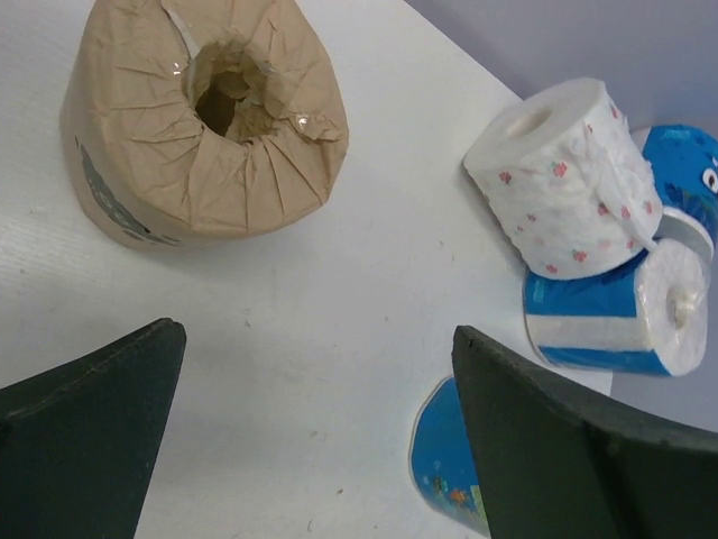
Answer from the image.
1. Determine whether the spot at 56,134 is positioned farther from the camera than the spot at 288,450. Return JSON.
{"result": false}
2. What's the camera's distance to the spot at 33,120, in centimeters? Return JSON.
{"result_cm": 23.2}
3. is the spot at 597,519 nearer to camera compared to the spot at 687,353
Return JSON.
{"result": true}
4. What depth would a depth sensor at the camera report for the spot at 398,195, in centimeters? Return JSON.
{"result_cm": 36.6}
